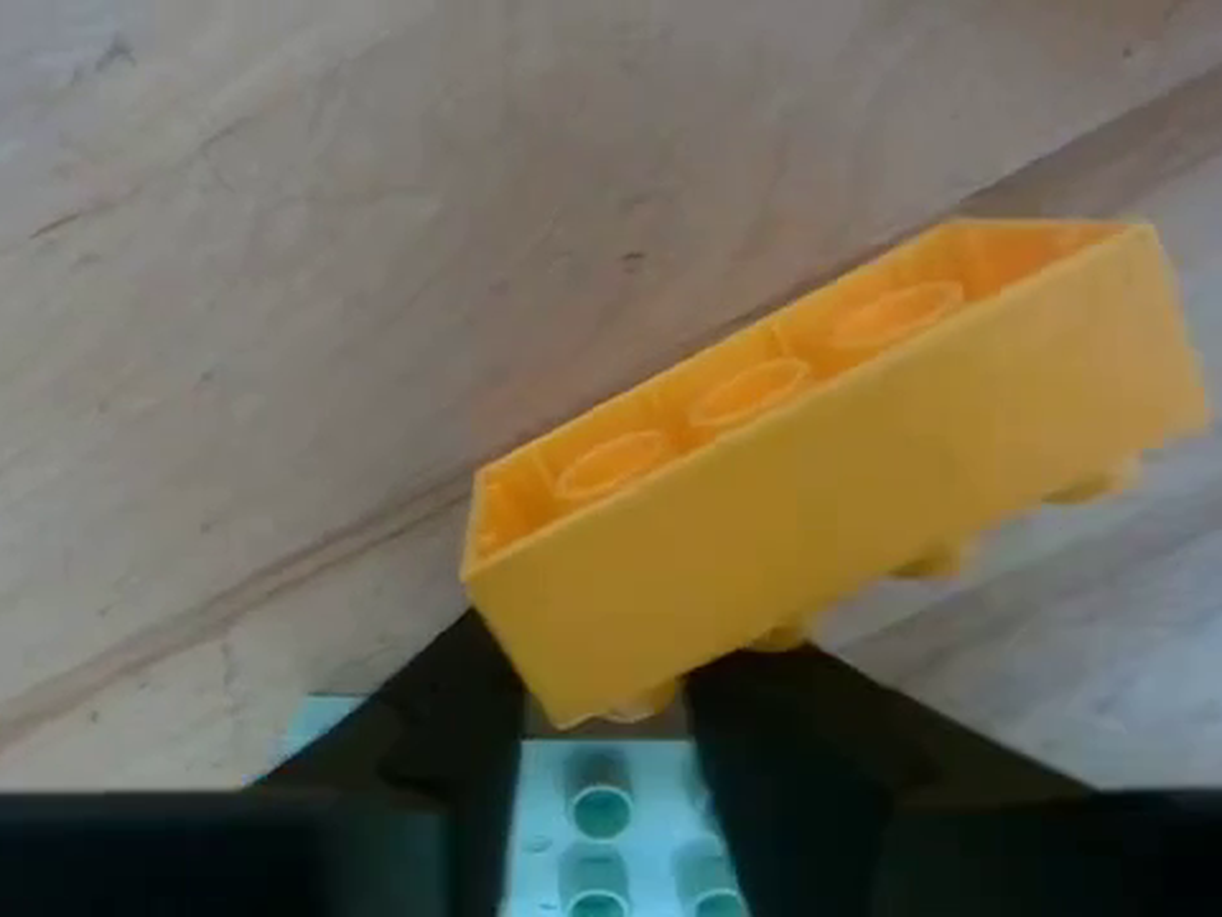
The estimated length of the yellow brick near (833, 436) is 6.4cm.
The camera depth at the yellow brick near (833, 436) is 6.9cm.
In this image, the depth of the pale teal brick near (594, 829) is roughly 10.7cm.
